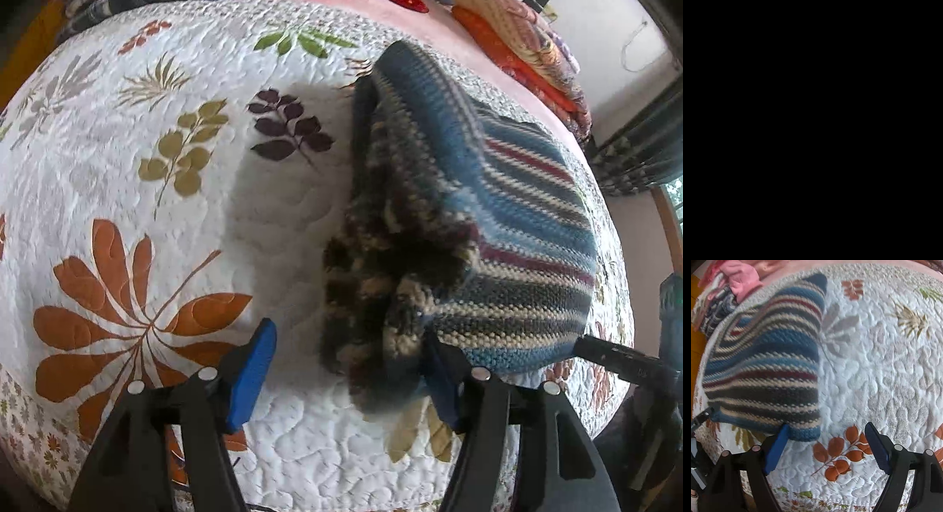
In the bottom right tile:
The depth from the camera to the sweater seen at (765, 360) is 11 cm.
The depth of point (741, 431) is 20 cm.
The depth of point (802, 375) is 11 cm.
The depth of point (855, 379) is 15 cm.
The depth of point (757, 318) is 15 cm.
